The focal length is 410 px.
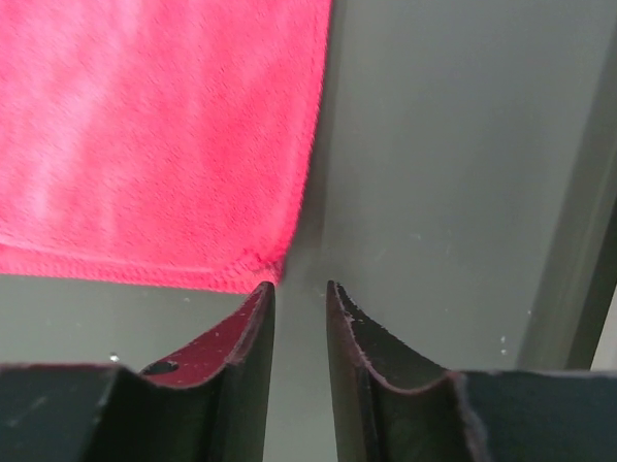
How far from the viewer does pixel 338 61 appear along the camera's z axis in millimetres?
159

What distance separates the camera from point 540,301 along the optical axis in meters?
0.16

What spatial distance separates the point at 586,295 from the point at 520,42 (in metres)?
0.10

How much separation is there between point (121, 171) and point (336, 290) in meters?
0.11

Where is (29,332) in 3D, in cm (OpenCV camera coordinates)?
(-12.8, 4.7, 18.3)

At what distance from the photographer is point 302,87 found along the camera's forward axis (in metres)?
0.16

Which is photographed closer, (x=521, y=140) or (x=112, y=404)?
(x=112, y=404)

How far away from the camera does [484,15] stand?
15.2 cm

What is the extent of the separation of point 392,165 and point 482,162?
3.5 centimetres

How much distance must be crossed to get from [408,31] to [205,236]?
0.374 ft

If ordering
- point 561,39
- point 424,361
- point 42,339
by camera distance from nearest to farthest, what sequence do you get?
1. point 424,361
2. point 561,39
3. point 42,339

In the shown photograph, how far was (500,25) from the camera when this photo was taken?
152 millimetres

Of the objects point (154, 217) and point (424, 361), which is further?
point (154, 217)

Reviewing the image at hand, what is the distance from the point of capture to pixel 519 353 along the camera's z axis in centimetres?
16.4

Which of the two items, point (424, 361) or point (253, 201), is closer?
point (424, 361)

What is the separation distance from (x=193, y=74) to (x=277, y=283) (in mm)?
91

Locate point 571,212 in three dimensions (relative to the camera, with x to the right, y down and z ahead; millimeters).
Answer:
(103, -7, 157)

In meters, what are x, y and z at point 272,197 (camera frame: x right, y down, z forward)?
(-0.014, -0.014, 0.165)

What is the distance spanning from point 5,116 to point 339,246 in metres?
0.15

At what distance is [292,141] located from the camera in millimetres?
163

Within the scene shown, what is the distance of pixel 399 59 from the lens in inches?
6.16

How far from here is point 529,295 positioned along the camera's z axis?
0.16 m

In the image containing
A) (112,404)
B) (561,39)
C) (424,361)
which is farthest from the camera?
(561,39)
